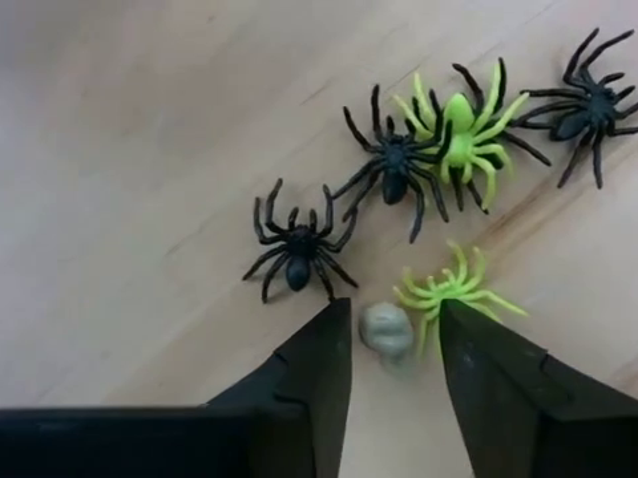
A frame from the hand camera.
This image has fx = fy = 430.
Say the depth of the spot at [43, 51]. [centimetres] 10.3 cm.
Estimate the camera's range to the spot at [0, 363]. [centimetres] 12.2 cm.
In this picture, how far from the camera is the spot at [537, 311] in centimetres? 10.8 cm.
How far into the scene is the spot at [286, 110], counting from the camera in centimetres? 10.2 cm.
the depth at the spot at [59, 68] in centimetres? 10.4 cm.
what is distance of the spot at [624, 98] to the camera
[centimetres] 9.5 cm.
